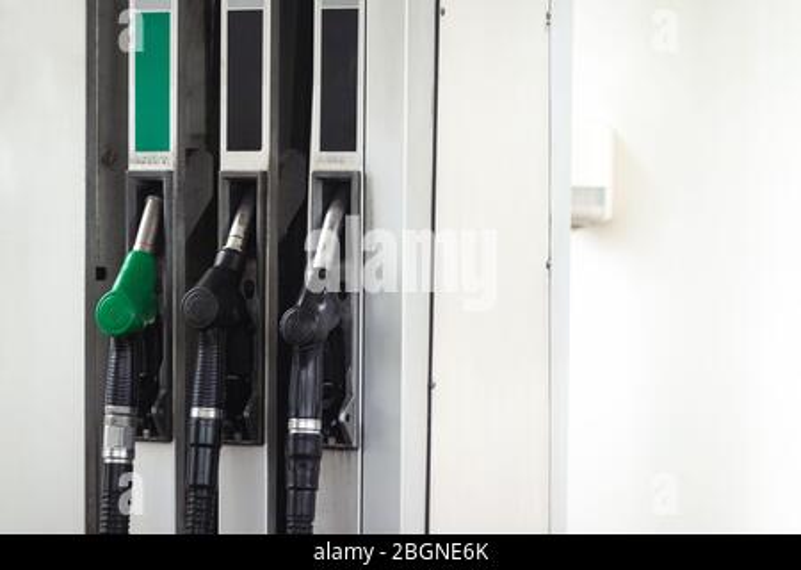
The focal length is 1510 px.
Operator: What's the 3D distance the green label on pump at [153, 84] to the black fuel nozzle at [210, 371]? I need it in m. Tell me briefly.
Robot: That's roughly 0.5 metres.
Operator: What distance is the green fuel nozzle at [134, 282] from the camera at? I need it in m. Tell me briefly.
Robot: I'd estimate 2.3 metres.
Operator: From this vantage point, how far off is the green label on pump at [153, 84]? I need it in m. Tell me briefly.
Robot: Around 2.3 metres.
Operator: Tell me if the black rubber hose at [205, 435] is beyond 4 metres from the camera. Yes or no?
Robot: No
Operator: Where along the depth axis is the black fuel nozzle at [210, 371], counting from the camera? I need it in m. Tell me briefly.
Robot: 2.3 metres or so.
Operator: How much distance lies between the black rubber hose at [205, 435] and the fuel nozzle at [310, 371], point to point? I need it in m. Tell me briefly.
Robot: It's about 0.2 metres.
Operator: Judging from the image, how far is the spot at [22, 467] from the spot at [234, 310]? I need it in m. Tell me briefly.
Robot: About 0.5 metres.
